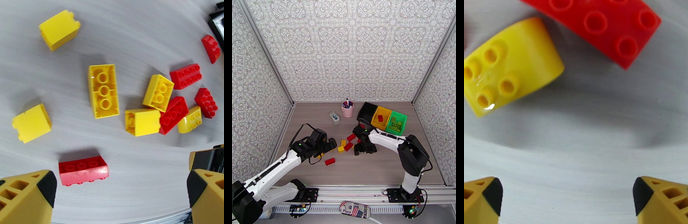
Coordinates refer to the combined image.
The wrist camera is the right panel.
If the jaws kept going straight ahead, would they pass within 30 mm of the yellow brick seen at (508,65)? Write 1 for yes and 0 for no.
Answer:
0
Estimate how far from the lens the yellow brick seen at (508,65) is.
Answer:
Its depth is about 65 mm.
